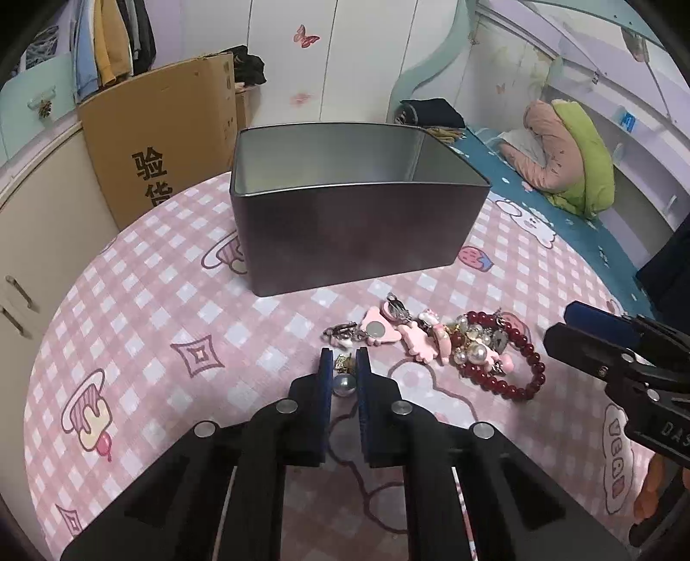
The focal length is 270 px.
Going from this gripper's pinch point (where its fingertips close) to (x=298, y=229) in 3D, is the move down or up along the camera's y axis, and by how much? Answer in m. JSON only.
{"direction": "up", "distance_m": 0.062}

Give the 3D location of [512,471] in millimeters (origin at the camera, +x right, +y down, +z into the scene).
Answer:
(45, 49, 49)

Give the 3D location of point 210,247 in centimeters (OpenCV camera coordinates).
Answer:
(-9.7, -3.0, 17.2)

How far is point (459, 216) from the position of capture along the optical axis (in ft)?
0.477

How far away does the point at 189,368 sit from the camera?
0.118m

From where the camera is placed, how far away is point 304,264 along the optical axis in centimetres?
14.1

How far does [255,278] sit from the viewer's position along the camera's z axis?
139 millimetres

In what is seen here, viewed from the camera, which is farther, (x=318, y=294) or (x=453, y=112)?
(x=453, y=112)

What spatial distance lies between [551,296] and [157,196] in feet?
3.107

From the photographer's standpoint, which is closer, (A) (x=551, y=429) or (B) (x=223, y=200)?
(A) (x=551, y=429)

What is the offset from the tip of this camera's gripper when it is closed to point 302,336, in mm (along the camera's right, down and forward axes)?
(-23, -10, 8)

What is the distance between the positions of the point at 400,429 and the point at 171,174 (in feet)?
2.775

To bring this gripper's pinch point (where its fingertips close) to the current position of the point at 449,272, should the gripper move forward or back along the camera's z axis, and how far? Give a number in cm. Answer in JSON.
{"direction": "forward", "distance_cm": 5.0}

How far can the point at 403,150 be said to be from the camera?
199 mm

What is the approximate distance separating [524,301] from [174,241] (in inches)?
10.74

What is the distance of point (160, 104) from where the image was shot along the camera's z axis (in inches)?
16.94

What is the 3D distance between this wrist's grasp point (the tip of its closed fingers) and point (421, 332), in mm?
43

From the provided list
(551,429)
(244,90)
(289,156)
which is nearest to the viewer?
(551,429)

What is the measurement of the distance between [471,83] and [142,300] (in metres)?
1.840

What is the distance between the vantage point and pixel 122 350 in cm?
11.4

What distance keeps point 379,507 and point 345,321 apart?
3.93 inches

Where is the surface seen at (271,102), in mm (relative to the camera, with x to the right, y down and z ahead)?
(-386, -967, 1096)

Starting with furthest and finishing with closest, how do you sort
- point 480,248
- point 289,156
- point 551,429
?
1. point 480,248
2. point 289,156
3. point 551,429

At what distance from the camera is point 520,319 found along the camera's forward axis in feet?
0.530

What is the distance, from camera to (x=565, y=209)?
0.986 meters

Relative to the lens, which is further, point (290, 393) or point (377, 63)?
point (377, 63)

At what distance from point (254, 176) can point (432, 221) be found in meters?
0.132
